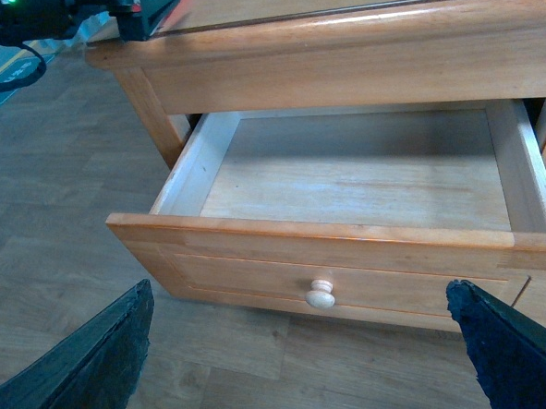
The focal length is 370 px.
Prompt: Give an estimate of the distance between pixel (258, 350) and pixel (465, 201).
Options: 16.8 inches | 4.7 inches | 7.2 inches | 11.0 inches
Response: 16.8 inches

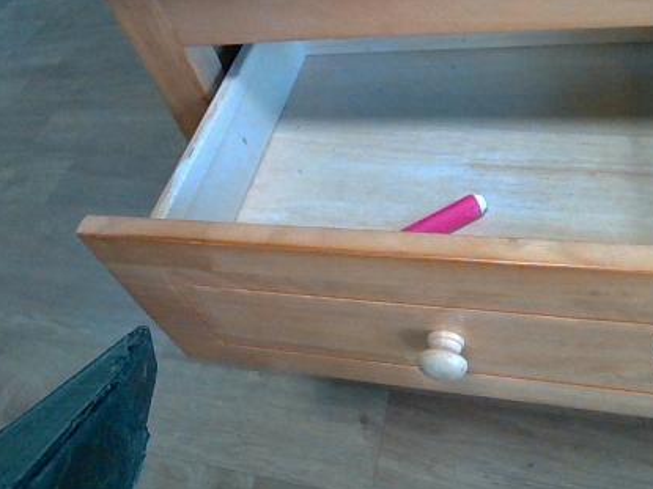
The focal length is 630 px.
Prompt: Give an estimate of the distance between pixel (51, 219) and pixel (21, 40).
Options: 24.7 inches | 38.5 inches | 60.0 inches
Response: 24.7 inches

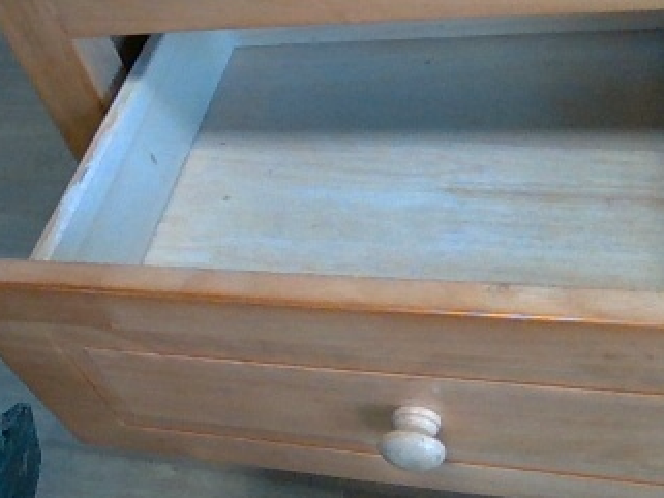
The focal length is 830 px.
Prompt: Give an estimate of the distance between pixel (625, 120) and pixel (38, 337).
Options: 12.4 inches | 24.1 inches
Response: 12.4 inches

